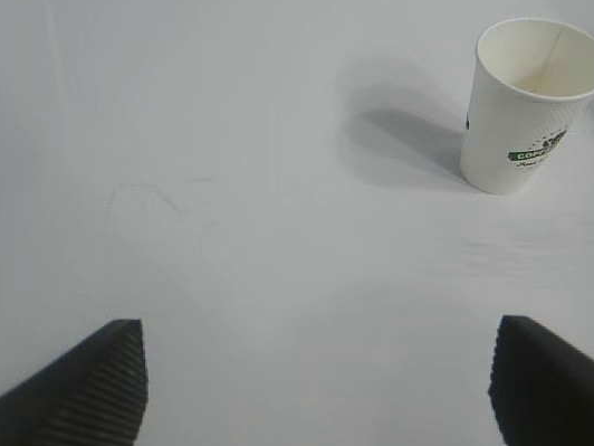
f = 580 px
Let me know the depth of the surface at <577, 240>. I need it in meters. Answer in a sentence.
The camera's distance to the surface at <577, 240> comes out to 0.421 m.
Is the surface at <50, 444> at less than 0.15 m from the camera? Yes or no?
yes
Could you estimate how far the surface at <80, 158> is from the camera, in meters? Answer in a sentence.
The camera sees the surface at <80, 158> at a depth of 0.468 m.
